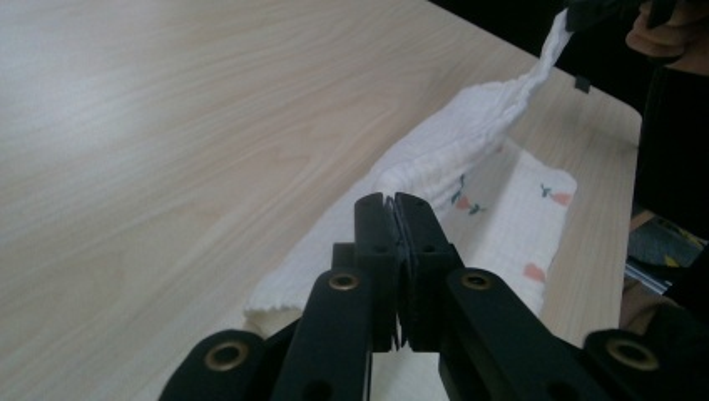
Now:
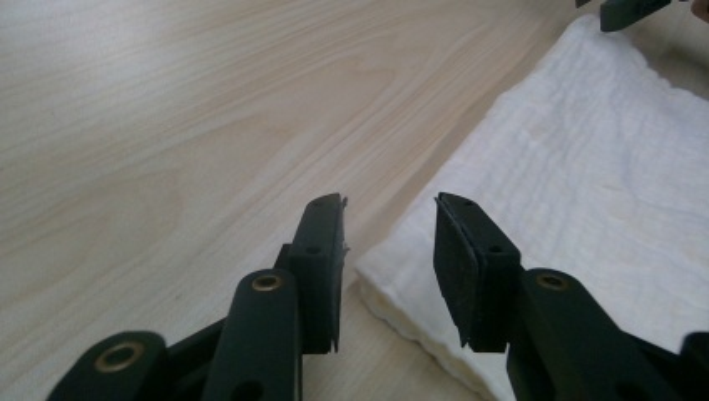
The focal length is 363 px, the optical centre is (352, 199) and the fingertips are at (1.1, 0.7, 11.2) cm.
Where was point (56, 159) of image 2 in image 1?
[21, 250]
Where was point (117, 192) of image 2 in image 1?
[71, 273]
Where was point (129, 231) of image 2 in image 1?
[79, 303]
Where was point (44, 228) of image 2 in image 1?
[8, 306]
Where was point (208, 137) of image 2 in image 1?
[149, 223]
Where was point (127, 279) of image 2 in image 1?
[75, 342]
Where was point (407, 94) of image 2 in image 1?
[317, 175]
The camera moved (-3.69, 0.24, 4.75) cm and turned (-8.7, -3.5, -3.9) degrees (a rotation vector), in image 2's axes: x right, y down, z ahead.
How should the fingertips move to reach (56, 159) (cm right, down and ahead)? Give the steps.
Match in image 1: (21, 250)
Lens distortion: small, but the point shifts too little to triangulate reliably
Depth ≈ 13.6 cm
Right of the camera ≈ -11.3 cm
Down from the camera ≈ -1.5 cm
Offset = (right, down, depth) − fingertips = (-11.3, -1.5, 13.6) − (1.1, 0.7, 11.2) = (-12.4, -2.2, 2.4) cm
Would the fingertips close on that exact spot? no
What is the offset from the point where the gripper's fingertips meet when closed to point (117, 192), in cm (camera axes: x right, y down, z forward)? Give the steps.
Match in image 1: (71, 273)
Lens distortion: small, but the point shifts too little to triangulate reliably
Depth ≈ 13.5 cm
Right of the camera = (x − centre x) × depth ÷ focal length = (117 − 352) × 13.5 ÷ 363 = -8.7 cm
Down from the camera = (y − centre y) × depth ÷ focal length = (192 − 199) × 13.5 ÷ 363 = -0.3 cm
Offset = (right, down, depth) − fingertips = (-8.7, -0.3, 13.5) − (1.1, 0.7, 11.2) = (-9.8, -1.0, 2.3) cm
Would the fingertips close on that exact spot? no
